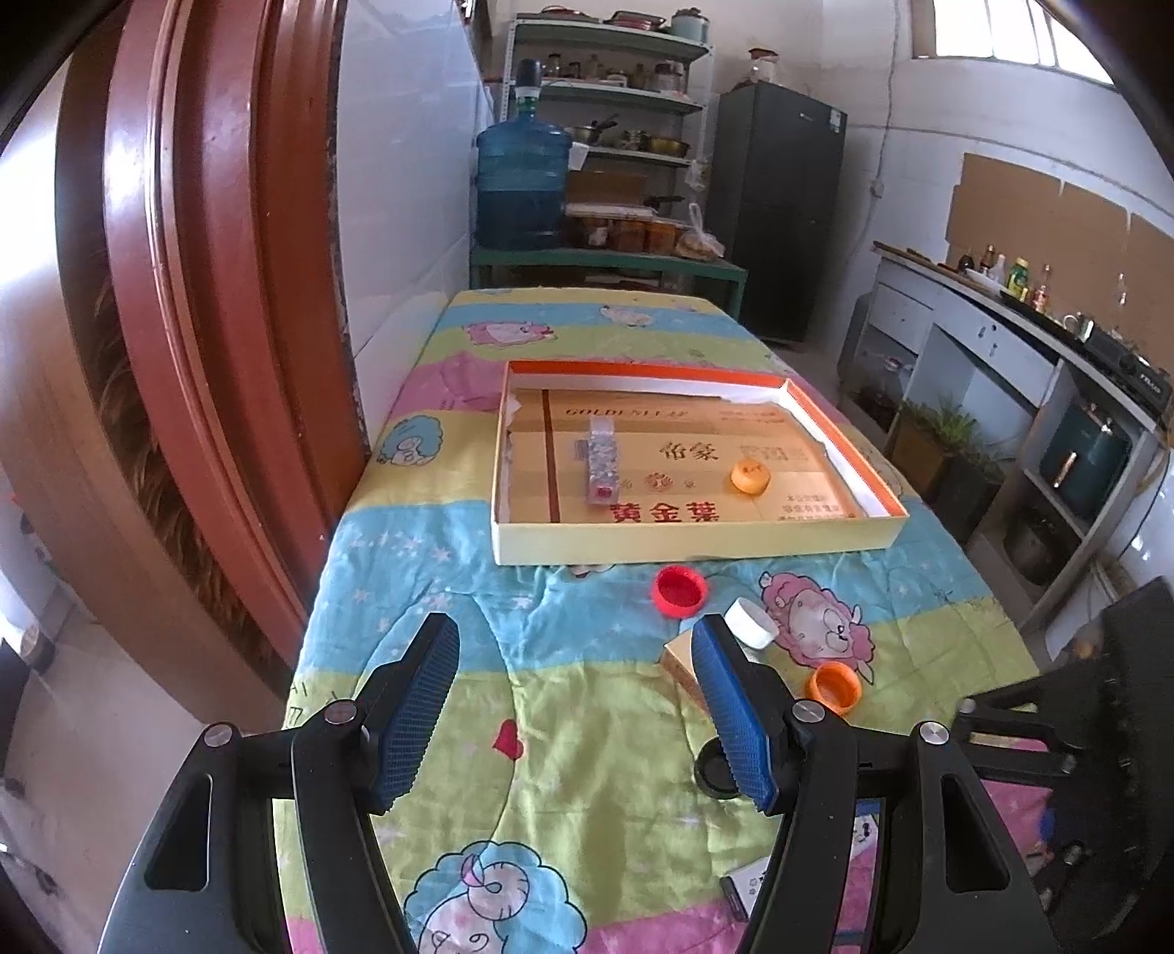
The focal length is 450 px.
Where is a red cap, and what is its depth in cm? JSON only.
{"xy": [679, 591], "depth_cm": 25.6}
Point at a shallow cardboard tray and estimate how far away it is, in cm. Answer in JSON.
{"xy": [690, 540], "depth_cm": 26.0}
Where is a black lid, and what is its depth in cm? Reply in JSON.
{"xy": [716, 771], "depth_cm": 17.2}
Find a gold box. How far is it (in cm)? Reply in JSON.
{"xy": [679, 661], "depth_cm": 20.5}
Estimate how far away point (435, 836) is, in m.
0.14
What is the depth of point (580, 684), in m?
0.21
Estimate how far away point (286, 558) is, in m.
0.30
